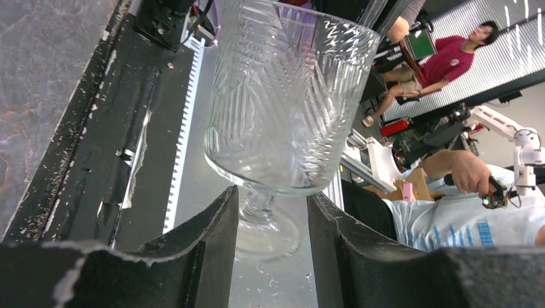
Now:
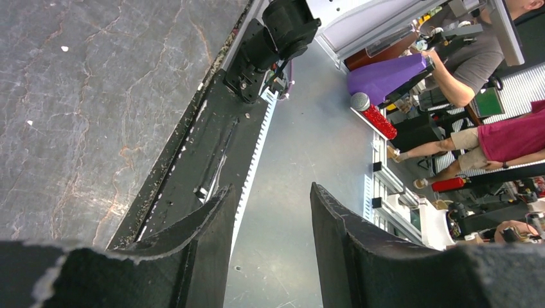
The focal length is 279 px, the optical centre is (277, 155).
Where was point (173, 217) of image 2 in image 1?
[94, 185]
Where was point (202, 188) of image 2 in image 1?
[126, 150]
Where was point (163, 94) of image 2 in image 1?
[52, 44]
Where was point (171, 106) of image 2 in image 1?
[67, 59]
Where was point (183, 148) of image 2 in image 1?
[94, 107]
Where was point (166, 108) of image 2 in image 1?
[61, 61]
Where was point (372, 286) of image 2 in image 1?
on the gripper
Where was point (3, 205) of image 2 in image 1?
out of view
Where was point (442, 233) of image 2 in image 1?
[390, 166]
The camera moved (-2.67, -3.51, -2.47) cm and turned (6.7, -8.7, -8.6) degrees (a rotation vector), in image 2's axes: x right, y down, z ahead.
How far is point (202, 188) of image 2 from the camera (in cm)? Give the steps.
In image 1: (126, 150)
Lens distortion: small
Without the rotation = (126, 150) rotated by (-6.7, 8.7, 8.6) degrees = (177, 164)
Parallax in x = 177 − 202 = -25 px
Pixels from centre = 177 − 277 = -100 px
Depth = (focal length × move right − pixels from centre × move ahead) ÷ parallax = (279 × (-2.67) − (-100) × (-2.47)) ÷ (-25) = (-744.93 − 247) ÷ (-25) = -991.93 ÷ (-25) = 39.7 cm
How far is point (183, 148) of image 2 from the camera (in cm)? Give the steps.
In image 1: (94, 107)
Lens distortion: small
Without the rotation = (94, 107) rotated by (-6.7, 8.7, 8.6) degrees = (158, 121)
Parallax in y = 121 − 148 = -27 px
Pixels from centre = 121 − 155 = -34 px
Depth = (focal length × move down − pixels from centre × move ahead) ÷ parallax = (279 × (-3.51) − (-34) × (-2.47)) ÷ (-27) = (-979.29 − 83.98) ÷ (-27) = -1063.27 ÷ (-27) = 39.4 cm
